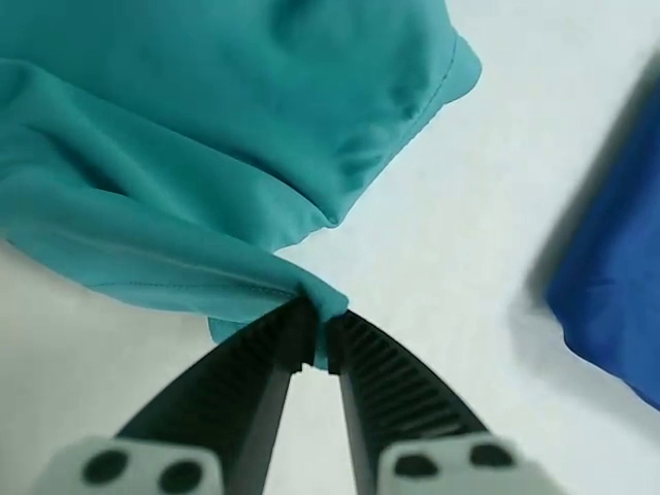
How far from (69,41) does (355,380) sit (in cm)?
16.2

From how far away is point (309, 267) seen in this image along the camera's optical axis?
194mm

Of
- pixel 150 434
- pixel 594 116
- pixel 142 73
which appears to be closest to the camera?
pixel 150 434

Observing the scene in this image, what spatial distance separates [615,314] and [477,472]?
0.14m

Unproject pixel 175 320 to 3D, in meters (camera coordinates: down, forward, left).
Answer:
(0.029, 0.189, 0.067)

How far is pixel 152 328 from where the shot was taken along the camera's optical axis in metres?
0.19

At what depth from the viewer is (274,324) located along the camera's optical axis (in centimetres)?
12.1

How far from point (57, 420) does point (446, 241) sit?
0.574 ft

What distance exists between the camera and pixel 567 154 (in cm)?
20.5

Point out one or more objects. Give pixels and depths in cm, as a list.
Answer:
- blue shirt (619,299): 18.5 cm
- teal shirt (207,124): 17.4 cm

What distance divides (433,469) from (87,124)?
0.541 ft

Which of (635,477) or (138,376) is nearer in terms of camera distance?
(138,376)

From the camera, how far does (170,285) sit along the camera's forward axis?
0.17m

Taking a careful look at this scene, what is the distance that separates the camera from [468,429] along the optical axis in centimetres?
8.4

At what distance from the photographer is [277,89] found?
0.568ft

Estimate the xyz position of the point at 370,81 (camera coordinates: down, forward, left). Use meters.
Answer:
(-0.061, 0.172, -0.011)

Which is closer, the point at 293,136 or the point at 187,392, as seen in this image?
the point at 187,392

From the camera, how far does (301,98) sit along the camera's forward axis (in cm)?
17.4
